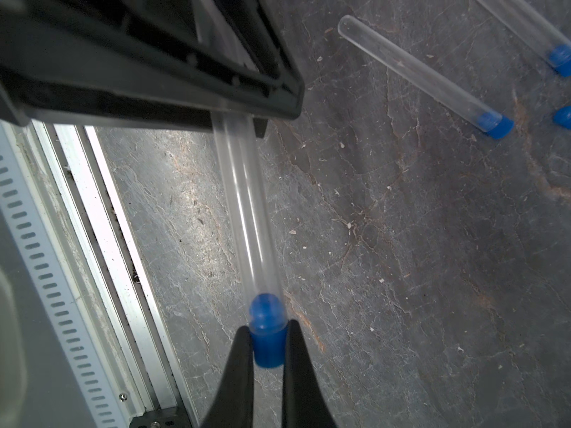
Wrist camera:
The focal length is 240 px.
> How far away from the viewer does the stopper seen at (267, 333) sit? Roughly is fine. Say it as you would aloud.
Nine centimetres.
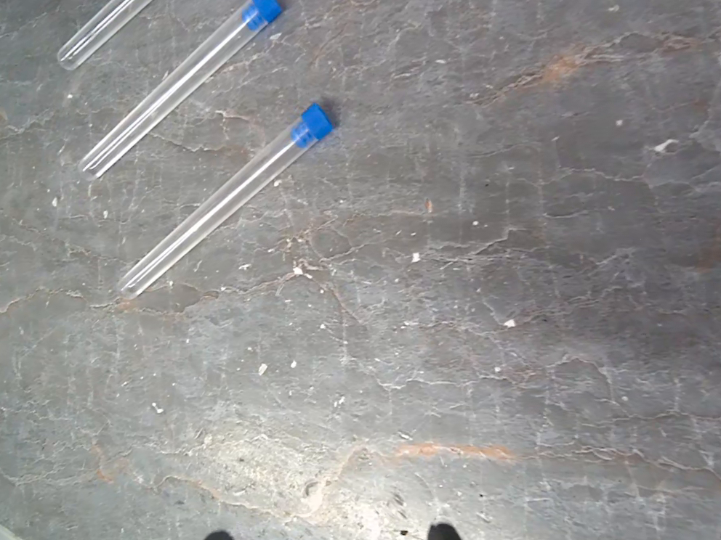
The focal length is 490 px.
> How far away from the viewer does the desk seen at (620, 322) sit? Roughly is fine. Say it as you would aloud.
Twenty-two centimetres.
